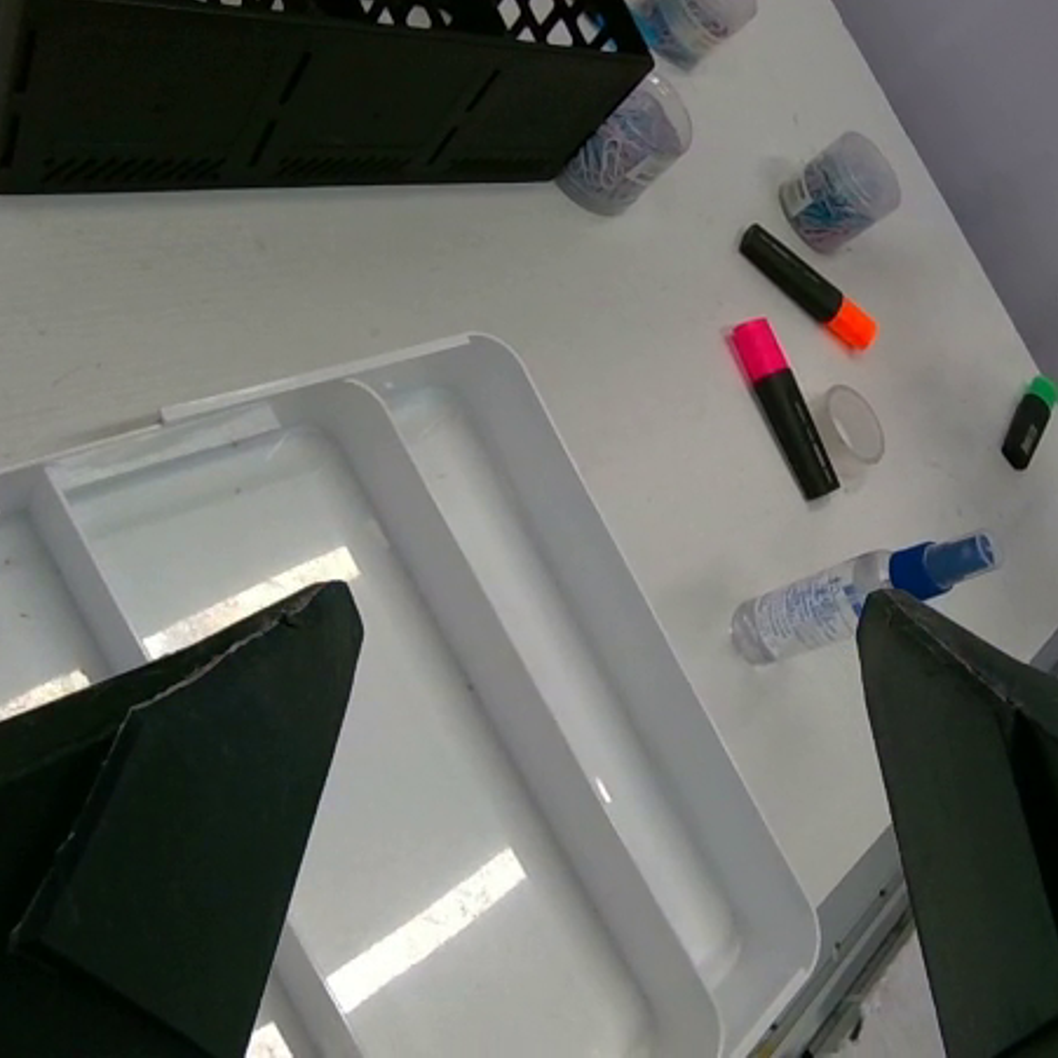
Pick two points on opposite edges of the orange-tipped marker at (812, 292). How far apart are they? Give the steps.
Physical size ≈ 10.7 cm
Endpoints: (745, 236), (871, 341)
Apparent size = sqrt((871 - 745)^2 + (341 - 236)^2) = 164 px
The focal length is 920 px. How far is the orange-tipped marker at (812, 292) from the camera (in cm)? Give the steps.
Depth = focal length * physical size / apparent size = 920 * 10.7 / 164 = 60.0 cm
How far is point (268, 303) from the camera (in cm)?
34.7
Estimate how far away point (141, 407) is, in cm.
30.5
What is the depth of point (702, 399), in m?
0.485
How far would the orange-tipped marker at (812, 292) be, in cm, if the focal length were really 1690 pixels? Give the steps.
Depth = focal length * physical size / apparent size = 1690 * 10.7 / 164 = 110.3 cm
